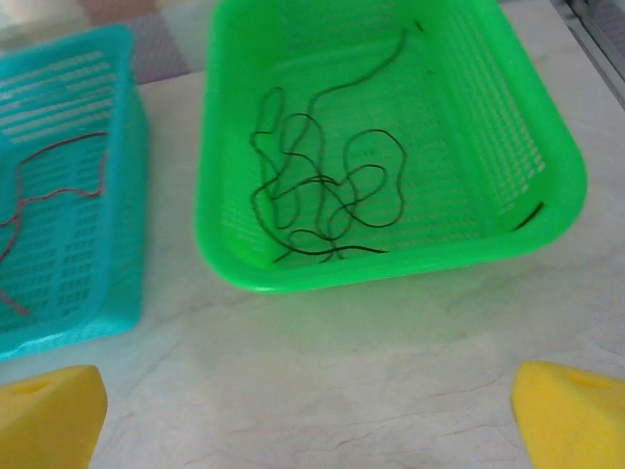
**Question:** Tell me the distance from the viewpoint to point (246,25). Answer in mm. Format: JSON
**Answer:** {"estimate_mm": 447}

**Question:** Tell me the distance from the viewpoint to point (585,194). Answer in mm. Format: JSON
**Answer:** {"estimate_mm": 257}

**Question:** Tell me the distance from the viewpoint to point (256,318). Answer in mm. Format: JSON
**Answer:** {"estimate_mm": 354}

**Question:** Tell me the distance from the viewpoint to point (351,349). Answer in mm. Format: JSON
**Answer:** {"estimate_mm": 327}

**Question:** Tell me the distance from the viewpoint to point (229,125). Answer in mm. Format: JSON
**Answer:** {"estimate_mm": 364}

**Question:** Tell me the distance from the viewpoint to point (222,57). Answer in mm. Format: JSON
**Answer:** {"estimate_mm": 391}

